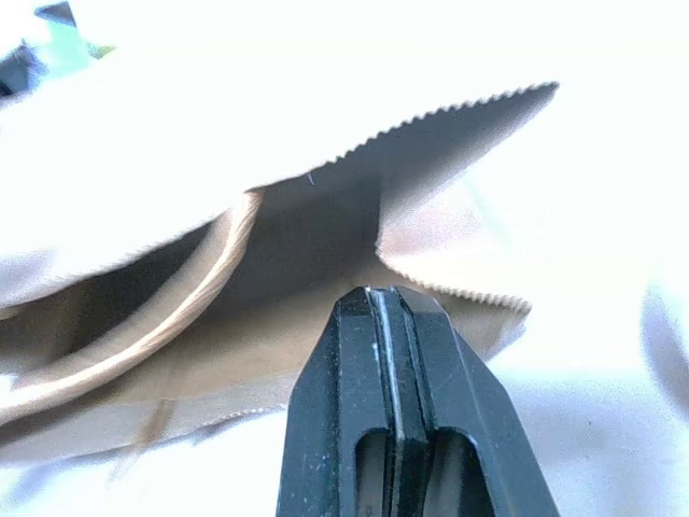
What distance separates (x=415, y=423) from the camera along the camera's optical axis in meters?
0.059

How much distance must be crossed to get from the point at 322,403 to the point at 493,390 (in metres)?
0.026

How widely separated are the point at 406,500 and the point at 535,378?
6.9 cm

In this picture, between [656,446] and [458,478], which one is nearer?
[458,478]

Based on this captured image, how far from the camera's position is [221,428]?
0.402 ft

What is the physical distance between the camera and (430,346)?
6.7cm

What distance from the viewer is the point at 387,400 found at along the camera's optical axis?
0.200 feet

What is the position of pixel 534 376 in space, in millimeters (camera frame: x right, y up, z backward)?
(53, -32, -114)

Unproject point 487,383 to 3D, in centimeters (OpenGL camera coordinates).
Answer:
(2.3, -1.9, -6.5)

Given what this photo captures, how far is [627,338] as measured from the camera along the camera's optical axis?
0.116 meters

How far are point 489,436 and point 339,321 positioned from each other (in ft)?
0.093

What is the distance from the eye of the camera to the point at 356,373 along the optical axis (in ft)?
0.204

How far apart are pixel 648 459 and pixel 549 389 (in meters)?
0.025

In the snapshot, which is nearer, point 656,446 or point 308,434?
point 308,434

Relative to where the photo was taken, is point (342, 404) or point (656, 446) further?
point (656, 446)

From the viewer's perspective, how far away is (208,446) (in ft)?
0.403

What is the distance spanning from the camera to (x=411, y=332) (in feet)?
0.233

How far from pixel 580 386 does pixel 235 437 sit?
0.096 metres

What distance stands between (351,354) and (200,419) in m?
0.077

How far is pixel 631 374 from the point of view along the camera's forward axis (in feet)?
0.362

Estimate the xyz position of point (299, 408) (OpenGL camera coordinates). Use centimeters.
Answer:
(-0.6, -2.1, -6.1)
